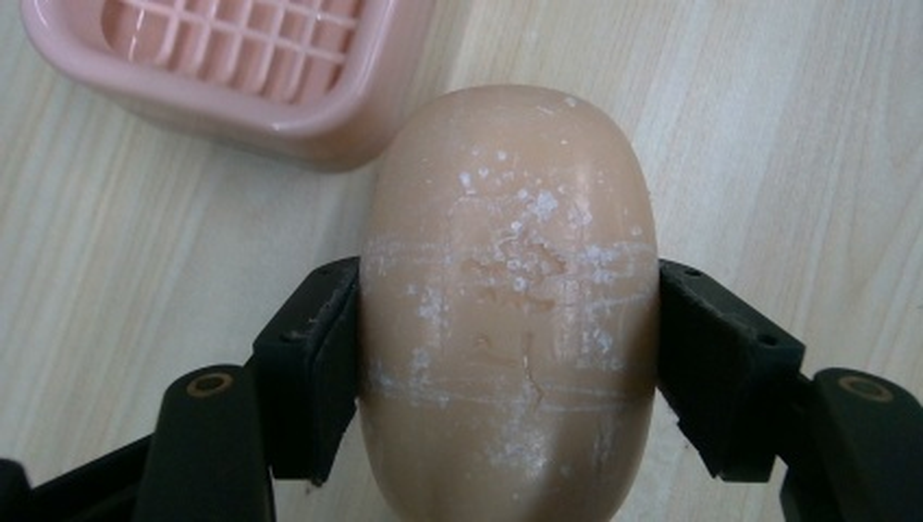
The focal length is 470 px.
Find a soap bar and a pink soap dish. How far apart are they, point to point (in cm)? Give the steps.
Soap bar: at (508, 283), depth ≈ 7.5 cm
Pink soap dish: at (327, 131), depth ≈ 10.9 cm
Offset across the image ≈ 5.1 cm
Depth offset = 10.9 - 7.5 = 3.4 cm
Total distance = sqrt(offset across the image^2 + depth offset^2) = sqrt(5.1^2 + 3.4^2) = 6.1 cm
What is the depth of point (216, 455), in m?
0.05
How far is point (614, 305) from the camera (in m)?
0.08
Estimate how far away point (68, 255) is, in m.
0.14
